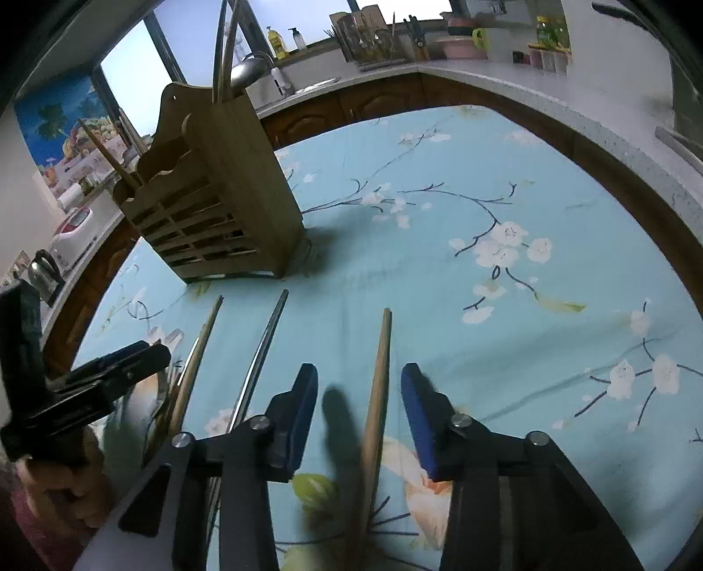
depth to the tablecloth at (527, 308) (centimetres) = 12.4
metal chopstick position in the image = (259, 360)
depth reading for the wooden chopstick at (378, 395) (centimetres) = 12.4
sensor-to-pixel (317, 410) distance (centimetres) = 12.8
